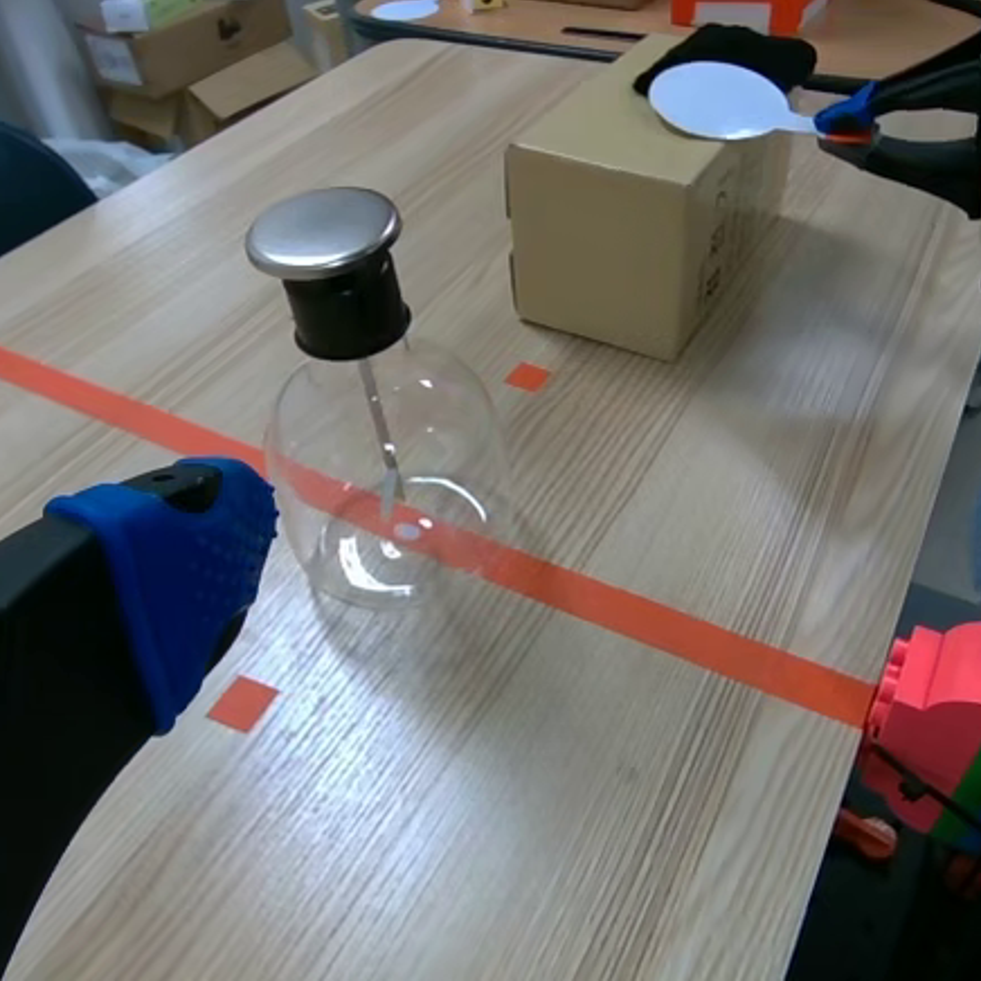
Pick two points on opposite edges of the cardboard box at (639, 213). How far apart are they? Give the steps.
Real size ≈ 13.3 cm
Endpoints: (536, 123), (722, 286)
Size in the image = √((722 - 536)² + (286 - 123)²) = 247 px
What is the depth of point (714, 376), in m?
0.459
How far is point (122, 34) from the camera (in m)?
2.001
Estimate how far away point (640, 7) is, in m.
0.875
